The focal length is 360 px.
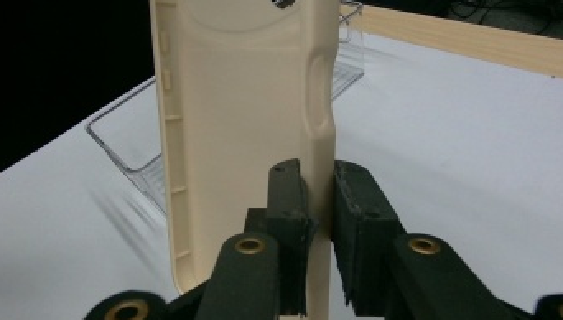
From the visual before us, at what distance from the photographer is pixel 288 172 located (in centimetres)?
9.4

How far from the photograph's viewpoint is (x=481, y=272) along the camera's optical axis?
0.21 metres

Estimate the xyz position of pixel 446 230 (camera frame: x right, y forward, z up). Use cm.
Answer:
(11.2, 23.9, -4.7)

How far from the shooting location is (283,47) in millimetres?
101

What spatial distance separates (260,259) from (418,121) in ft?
0.93

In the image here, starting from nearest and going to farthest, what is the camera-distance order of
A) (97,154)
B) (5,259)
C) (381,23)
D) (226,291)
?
(226,291), (5,259), (97,154), (381,23)

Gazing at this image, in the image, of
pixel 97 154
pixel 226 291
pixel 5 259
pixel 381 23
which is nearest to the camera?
pixel 226 291

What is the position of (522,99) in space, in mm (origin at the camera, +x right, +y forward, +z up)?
(208, 305, 52)

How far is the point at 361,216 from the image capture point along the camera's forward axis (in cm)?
7.4

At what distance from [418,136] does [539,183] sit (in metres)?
0.09

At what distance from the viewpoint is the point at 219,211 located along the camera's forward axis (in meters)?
0.16

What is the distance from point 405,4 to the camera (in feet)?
4.89

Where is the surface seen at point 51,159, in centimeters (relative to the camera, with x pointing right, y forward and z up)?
(-25.7, 40.0, 0.1)

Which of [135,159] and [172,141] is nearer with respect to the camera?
[172,141]

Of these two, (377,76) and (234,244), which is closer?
(234,244)

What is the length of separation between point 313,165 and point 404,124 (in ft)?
0.82

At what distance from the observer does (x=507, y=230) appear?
229 millimetres

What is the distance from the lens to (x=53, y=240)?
1.035 feet

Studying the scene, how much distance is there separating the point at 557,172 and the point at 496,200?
0.165 feet

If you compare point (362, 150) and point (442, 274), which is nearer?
point (442, 274)

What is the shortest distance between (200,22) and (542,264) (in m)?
0.23

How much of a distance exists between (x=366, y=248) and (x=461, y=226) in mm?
195

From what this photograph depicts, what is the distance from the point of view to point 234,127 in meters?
0.13
